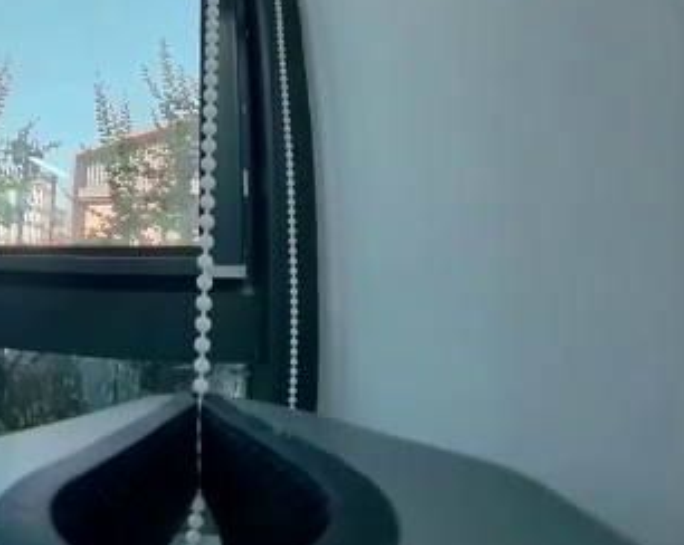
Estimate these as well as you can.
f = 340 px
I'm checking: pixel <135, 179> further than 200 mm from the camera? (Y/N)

Y

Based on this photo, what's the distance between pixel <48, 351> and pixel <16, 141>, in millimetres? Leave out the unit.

230

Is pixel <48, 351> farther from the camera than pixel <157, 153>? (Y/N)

N

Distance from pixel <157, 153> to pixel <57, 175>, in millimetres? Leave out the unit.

112

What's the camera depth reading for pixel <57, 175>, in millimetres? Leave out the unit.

243

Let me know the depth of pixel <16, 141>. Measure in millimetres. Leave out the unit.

221

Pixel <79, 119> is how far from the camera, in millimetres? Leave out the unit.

245

